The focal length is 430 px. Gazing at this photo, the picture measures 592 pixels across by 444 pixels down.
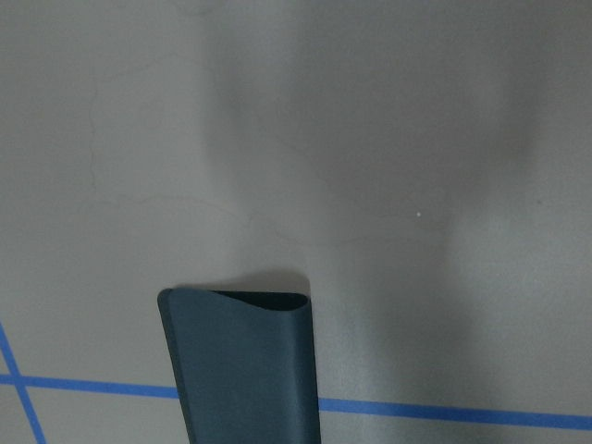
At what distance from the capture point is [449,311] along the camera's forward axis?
0.228m

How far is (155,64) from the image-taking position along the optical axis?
8.61 inches

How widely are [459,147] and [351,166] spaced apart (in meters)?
0.051

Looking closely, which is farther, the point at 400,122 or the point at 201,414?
the point at 201,414

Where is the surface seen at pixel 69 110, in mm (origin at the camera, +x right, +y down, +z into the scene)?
(-127, -62, 239)

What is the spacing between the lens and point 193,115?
22.3 centimetres

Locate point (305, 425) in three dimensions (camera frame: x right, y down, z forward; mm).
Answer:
(6, 126, 261)

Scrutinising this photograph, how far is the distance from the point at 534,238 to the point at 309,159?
116mm

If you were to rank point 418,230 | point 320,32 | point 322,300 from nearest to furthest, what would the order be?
point 320,32, point 418,230, point 322,300

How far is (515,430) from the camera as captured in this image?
9.61 inches

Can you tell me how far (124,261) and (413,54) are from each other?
20.4 centimetres

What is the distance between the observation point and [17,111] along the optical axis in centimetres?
24.7

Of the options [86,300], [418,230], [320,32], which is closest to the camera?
[320,32]

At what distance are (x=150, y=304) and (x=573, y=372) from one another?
0.246m

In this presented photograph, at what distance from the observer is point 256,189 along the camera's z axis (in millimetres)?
230

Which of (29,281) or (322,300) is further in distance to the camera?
(29,281)

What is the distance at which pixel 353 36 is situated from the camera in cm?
19.3

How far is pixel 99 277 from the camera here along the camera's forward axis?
0.906ft

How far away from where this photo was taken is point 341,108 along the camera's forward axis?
0.205 meters

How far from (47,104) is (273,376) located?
0.666 ft

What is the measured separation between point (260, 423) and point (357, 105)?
0.656ft

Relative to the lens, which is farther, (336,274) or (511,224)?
(336,274)

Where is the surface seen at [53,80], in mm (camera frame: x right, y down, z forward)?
(-134, -78, 235)
